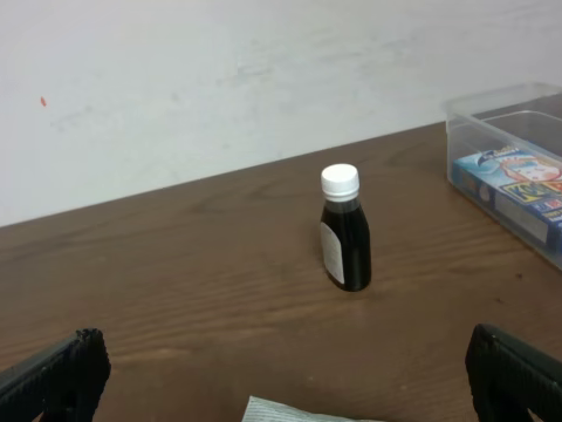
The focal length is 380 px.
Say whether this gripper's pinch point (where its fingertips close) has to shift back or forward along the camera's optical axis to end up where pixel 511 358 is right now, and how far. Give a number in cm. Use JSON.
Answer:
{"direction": "back", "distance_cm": 1.8}

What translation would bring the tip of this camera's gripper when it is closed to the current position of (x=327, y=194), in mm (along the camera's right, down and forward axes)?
(39, -47, 212)

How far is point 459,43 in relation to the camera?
0.592m

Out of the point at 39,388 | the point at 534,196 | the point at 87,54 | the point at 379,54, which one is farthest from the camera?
the point at 379,54

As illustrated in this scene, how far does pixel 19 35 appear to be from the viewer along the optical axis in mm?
476

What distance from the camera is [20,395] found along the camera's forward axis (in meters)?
0.065

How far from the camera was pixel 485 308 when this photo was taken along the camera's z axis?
30.5cm

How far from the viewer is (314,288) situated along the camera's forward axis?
358 mm

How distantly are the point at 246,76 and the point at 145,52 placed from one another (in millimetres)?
141

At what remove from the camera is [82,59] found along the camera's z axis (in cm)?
50.1

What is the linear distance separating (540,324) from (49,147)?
0.619 metres

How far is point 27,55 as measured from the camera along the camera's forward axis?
488mm

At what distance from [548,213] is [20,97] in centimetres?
63.1

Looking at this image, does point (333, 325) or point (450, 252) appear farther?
point (450, 252)

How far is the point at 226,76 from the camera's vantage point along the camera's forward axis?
548mm

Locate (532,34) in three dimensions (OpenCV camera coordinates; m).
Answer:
(0.404, -0.284, 0.609)

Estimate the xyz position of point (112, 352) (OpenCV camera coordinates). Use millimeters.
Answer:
(-147, 123, 329)

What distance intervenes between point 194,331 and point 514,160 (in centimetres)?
32.9

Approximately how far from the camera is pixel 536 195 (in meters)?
0.335

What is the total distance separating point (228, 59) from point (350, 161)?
0.232 metres

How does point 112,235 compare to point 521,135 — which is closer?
point 521,135

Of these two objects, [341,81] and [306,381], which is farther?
[341,81]

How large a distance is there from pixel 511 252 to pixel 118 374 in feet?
1.194

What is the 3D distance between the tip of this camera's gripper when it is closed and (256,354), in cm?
22.4

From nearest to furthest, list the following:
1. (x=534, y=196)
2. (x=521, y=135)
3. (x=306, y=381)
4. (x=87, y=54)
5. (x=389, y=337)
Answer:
(x=306, y=381) → (x=389, y=337) → (x=534, y=196) → (x=521, y=135) → (x=87, y=54)

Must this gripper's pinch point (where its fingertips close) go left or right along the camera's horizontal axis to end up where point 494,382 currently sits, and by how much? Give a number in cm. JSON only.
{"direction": "right", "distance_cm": 4.9}

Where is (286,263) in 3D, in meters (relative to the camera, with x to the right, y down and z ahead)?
(0.005, 0.054, 0.397)
